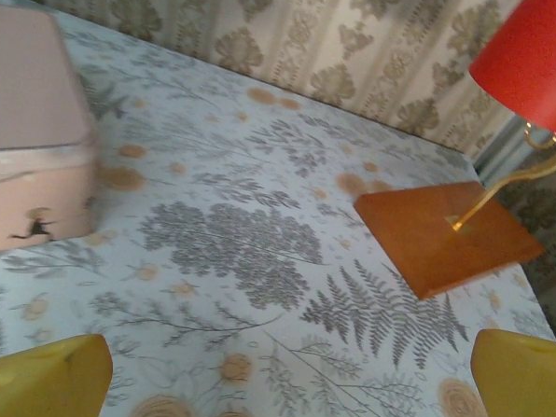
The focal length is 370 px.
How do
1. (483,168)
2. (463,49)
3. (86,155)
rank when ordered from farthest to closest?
1. (483,168)
2. (463,49)
3. (86,155)

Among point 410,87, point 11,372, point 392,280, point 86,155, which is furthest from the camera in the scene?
point 410,87

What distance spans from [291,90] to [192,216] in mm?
306

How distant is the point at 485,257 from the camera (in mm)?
375

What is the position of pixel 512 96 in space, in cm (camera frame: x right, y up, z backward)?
(14.2, 6.8, -21.6)

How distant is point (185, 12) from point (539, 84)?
16.91 inches

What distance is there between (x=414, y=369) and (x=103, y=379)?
252 millimetres

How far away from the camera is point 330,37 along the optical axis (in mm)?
487

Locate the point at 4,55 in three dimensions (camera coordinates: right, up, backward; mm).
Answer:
(-183, 102, -246)

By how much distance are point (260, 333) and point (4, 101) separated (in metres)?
0.218

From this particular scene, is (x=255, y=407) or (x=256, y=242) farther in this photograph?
(x=256, y=242)

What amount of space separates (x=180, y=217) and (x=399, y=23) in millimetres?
380

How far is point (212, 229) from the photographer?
31.0 centimetres

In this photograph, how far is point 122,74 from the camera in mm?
428

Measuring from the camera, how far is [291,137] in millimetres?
447

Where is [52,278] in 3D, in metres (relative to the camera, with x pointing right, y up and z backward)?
(-0.148, -0.046, -0.241)

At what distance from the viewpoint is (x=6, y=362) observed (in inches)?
3.04

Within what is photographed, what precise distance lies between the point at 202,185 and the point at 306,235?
4.24 inches

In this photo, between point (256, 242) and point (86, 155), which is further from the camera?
point (256, 242)

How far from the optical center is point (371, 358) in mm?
272

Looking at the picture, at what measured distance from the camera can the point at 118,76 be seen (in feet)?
1.381

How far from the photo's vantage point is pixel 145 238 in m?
0.284
